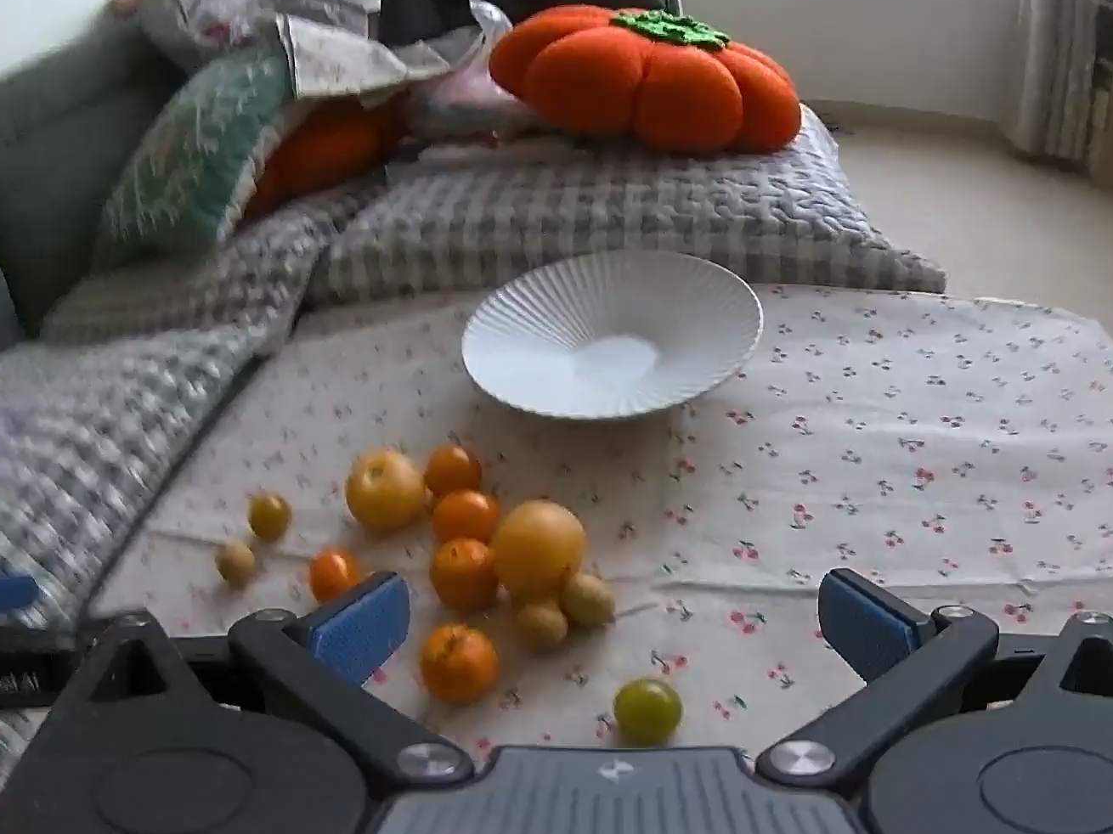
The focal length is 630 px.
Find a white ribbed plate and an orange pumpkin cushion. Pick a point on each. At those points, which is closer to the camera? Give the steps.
White ribbed plate: at (620, 332), depth ≈ 49.0 cm
Orange pumpkin cushion: at (668, 79), depth ≈ 56.4 cm
Compare the depths: 49.0 < 56.4
Closer to the camera: white ribbed plate
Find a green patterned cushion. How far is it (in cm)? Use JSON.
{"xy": [182, 194], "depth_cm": 55.4}
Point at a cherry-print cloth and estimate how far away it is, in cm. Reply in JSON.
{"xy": [984, 454], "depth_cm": 36.6}
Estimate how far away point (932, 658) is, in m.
0.074
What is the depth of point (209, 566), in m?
0.360
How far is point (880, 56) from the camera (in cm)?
194.3
